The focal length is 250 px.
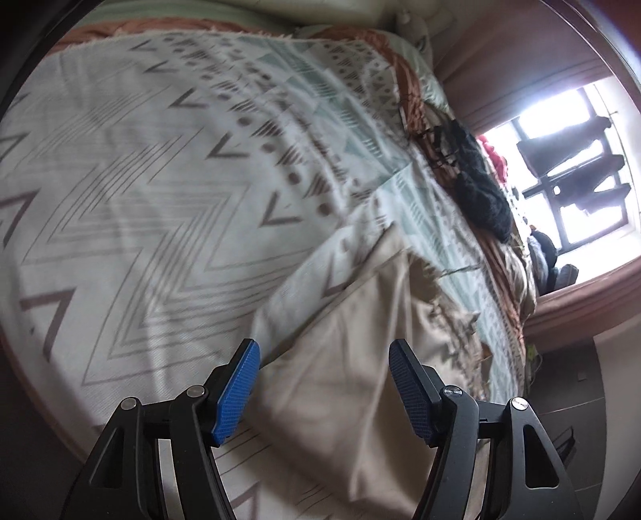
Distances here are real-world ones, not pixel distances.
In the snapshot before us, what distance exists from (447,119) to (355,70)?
0.617 m

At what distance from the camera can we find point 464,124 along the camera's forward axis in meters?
1.076

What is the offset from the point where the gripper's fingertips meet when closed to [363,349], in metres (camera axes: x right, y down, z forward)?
(0.033, 0.021, 0.053)

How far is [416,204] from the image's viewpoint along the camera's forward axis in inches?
18.32

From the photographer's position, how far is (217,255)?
6.26 inches

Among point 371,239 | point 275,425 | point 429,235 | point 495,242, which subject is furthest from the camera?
point 495,242

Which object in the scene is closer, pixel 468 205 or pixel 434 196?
pixel 434 196

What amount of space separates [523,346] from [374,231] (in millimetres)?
1210

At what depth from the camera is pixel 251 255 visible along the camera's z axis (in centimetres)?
17.7

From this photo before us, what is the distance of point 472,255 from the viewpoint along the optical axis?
25.43 inches

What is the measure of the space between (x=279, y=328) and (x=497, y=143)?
2421mm

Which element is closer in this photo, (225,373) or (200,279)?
(225,373)

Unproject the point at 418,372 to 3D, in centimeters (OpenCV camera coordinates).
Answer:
(3.7, 3.6, 8.5)

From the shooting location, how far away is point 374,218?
0.999 feet

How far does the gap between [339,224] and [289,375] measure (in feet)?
0.509

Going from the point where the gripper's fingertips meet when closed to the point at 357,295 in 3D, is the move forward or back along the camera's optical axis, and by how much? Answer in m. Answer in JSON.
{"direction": "forward", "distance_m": 0.078}

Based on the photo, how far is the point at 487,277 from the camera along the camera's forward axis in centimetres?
70.6

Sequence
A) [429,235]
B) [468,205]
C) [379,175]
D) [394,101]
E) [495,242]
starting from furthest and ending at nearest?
[495,242] → [468,205] → [394,101] → [429,235] → [379,175]

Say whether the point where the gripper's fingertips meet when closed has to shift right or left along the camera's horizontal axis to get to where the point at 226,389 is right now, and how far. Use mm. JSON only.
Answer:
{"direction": "left", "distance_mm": 33}

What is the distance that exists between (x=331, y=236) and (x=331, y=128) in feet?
0.759

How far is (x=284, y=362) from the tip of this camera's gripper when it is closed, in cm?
3.6

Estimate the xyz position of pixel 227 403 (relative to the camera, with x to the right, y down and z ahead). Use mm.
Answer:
(-32, 42, 72)

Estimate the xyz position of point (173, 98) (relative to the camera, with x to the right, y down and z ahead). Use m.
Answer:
(-0.148, -0.180, 0.163)

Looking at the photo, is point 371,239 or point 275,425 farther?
point 371,239

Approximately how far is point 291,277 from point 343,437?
121 mm

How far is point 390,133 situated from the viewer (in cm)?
53.0

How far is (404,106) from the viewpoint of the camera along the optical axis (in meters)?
0.588
